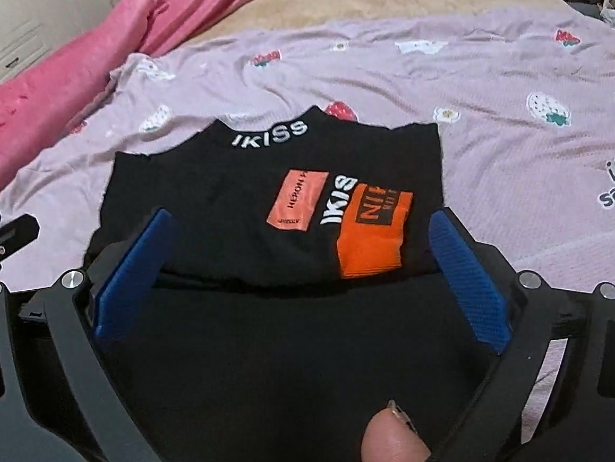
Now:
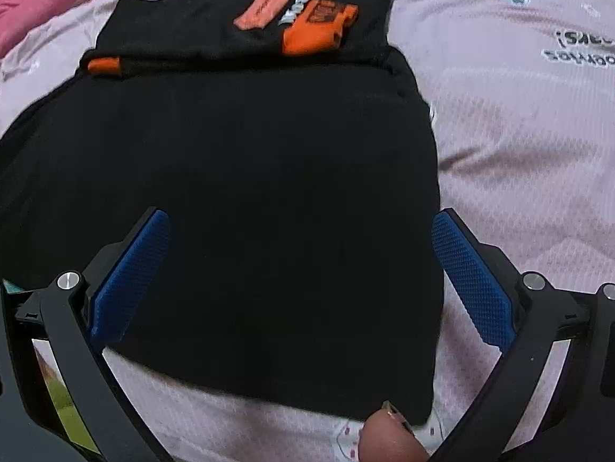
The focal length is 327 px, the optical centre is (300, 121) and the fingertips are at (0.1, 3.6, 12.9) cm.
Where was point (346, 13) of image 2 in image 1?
[401, 206]
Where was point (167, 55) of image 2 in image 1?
[199, 273]
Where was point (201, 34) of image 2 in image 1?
[231, 238]
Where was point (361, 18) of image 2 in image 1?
[416, 204]
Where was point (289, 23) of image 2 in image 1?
[336, 223]
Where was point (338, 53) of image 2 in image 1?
[402, 268]
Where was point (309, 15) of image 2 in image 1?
[358, 210]
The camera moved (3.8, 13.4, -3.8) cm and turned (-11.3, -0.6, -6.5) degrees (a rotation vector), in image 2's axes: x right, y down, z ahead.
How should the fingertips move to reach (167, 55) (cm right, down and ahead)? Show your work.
In image 1: (199, 273)
Lens distortion: too large to triangulate
Estimated depth ≈ 30.4 cm
Right of the camera ≈ -13.4 cm
Down from the camera ≈ -6.6 cm
Offset = (right, down, depth) − fingertips = (-13.4, -6.6, 30.4) − (0.1, 3.6, 12.9) = (-13.5, -10.2, 17.5) cm
Between the fingers? no
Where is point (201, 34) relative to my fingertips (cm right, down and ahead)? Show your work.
In image 1: (231, 238)
Lens distortion: too large to triangulate
Estimated depth ≈ 32.4 cm
Right of the camera ≈ -10.5 cm
Down from the camera ≈ -9.2 cm
Offset = (right, down, depth) − fingertips = (-10.5, -9.2, 32.4) − (0.1, 3.6, 12.9) = (-10.6, -12.8, 19.5) cm
Between the fingers? no
